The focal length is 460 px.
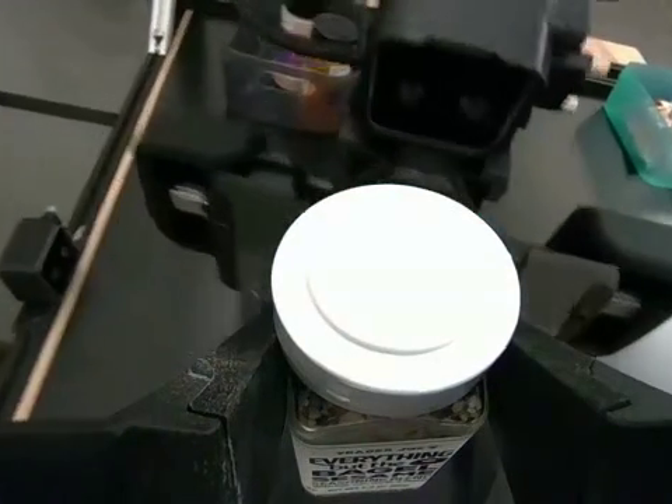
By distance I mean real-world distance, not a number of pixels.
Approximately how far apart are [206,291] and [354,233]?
304mm

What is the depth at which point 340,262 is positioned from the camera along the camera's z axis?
82 mm

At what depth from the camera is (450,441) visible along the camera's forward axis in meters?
0.099

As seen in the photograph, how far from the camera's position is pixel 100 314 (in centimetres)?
34.0

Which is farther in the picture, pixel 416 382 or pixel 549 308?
pixel 549 308

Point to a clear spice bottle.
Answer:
(395, 304)

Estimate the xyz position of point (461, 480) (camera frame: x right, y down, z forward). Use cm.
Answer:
(8.9, 16.3, 32.3)

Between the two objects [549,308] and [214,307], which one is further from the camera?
[214,307]

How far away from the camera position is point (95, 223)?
1.255 ft

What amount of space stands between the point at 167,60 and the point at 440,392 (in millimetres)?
549

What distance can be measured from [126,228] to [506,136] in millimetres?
336

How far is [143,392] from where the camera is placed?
31.5 cm

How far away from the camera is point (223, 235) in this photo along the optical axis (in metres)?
0.151

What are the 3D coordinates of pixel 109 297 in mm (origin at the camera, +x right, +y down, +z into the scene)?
(-171, 34, 350)

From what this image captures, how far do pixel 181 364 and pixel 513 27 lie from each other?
297mm

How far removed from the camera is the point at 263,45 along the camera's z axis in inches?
17.60

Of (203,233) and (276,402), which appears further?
(203,233)

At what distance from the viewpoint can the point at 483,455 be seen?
0.335m
